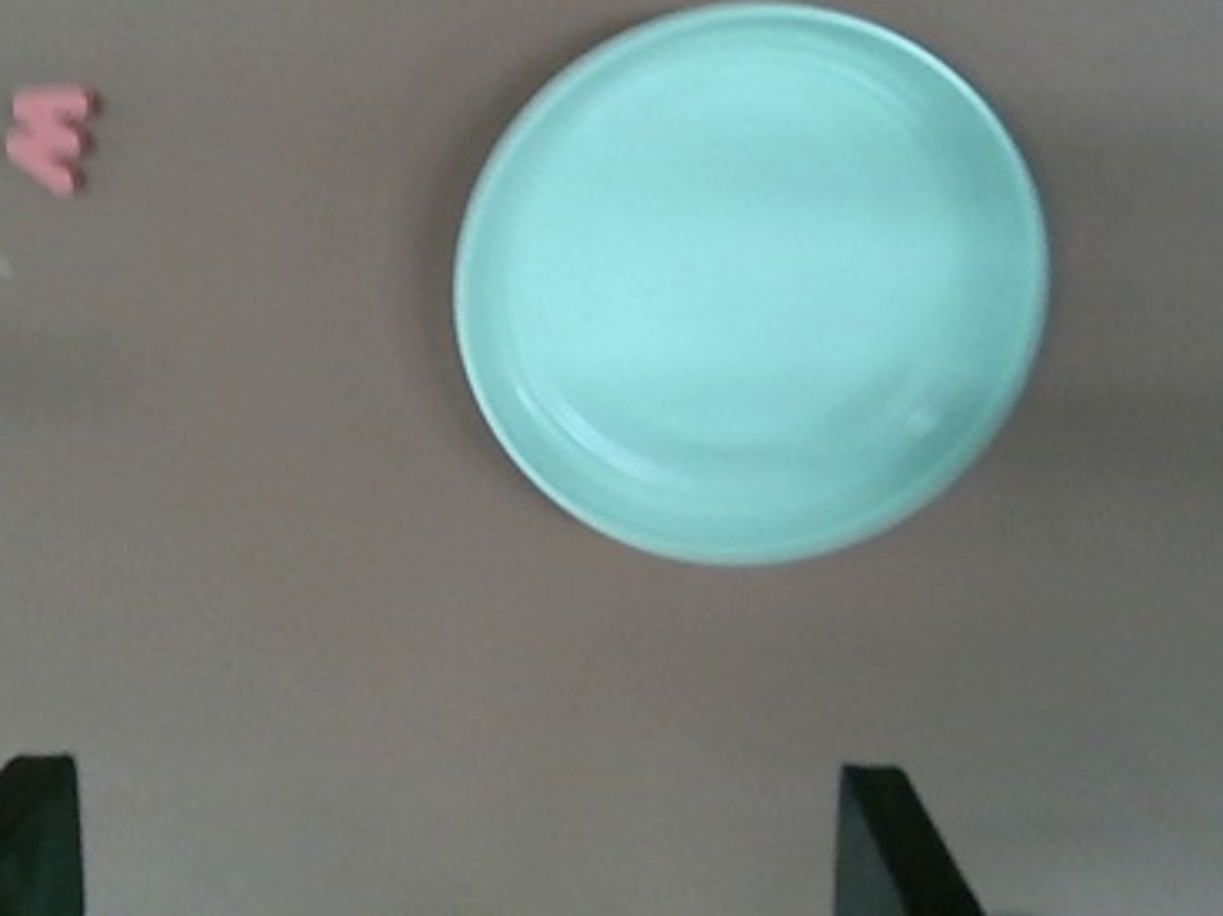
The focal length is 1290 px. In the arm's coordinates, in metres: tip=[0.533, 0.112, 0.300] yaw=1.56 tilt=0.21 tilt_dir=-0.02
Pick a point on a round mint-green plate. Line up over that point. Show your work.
Round mint-green plate: at (758, 254)
Where the gripper would land: (514, 226)
Gap right in the picture ≈ 0.084 m
Gap up in the picture ≈ -0.013 m
Picture right, in the arm's axes = (cos(yaw), sin(yaw)) = (cos(1.56), sin(1.56)) = (0.011, 1.000)
Picture up, in the arm's axes = (-sin(yaw), cos(yaw)) = (-1.000, 0.011)
Move = gap right × picture right + gap up × picture up = 0.084 × (0.011, 1.000) + (-0.013) × (-1.000, 0.011) = (0.014, 0.084) m
New position = tip + move = (0.533, 0.112) + (0.014, 0.084) = (0.547, 0.196) m
Distance to move = √(0.014² + 0.084²) = 0.085 m
Already lined up (within 0.02 m)? 0.085 ≥ 0.02, so no
